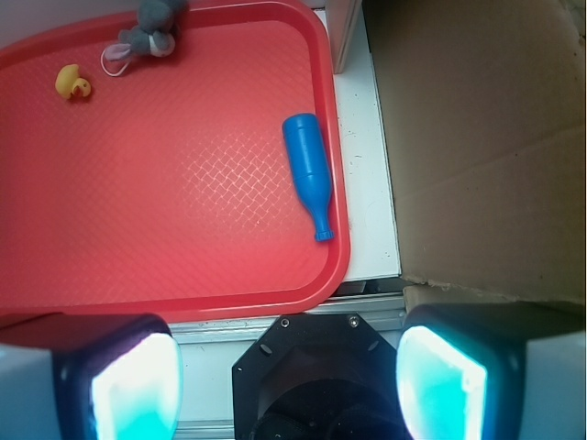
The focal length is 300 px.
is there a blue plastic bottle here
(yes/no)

Yes.

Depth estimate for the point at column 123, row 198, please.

Approximately 29.0 centimeters.

